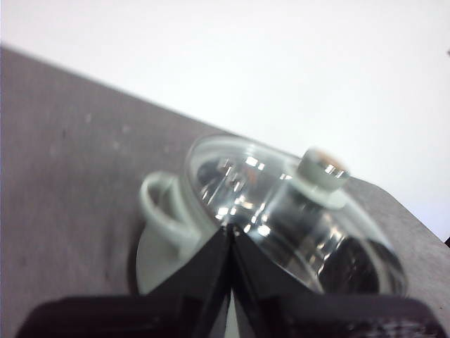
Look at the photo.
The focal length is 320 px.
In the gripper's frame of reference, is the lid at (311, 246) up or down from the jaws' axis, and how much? 16.5 cm down.
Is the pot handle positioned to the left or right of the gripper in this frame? Left.
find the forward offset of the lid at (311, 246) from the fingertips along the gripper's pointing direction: 23.5 cm.
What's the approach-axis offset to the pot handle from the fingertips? 8.1 cm.
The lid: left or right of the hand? Right.
